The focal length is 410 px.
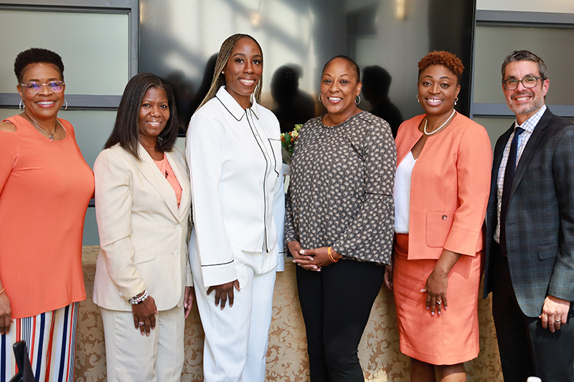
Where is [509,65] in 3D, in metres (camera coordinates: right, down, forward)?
(0.95, -0.53, 1.74)

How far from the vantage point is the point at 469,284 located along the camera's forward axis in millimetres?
1712

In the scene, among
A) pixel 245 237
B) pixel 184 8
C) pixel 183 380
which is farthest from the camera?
pixel 184 8

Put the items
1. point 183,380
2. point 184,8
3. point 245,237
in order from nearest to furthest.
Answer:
point 245,237 → point 183,380 → point 184,8

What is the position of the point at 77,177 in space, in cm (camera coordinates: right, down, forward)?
(-79, -5, 154)

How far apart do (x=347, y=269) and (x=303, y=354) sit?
694mm

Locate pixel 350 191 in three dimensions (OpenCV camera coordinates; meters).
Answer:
(0.26, 0.00, 1.67)

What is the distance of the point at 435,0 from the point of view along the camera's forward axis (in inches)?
112

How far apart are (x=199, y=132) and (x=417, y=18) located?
205 centimetres

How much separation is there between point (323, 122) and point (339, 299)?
80 centimetres

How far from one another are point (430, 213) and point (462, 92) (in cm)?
164

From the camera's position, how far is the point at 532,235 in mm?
1588

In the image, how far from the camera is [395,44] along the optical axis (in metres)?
2.86

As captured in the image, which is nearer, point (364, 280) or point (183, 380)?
point (364, 280)

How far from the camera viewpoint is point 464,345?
171 centimetres

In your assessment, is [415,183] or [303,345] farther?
[303,345]

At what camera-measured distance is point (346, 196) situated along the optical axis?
5.49 ft

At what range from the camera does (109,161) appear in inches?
58.3

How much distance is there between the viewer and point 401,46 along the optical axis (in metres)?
2.87

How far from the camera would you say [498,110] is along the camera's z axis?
3.16 m

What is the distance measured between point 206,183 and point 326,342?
2.74 feet

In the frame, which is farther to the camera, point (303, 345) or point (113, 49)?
point (113, 49)

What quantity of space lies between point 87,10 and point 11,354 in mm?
2294
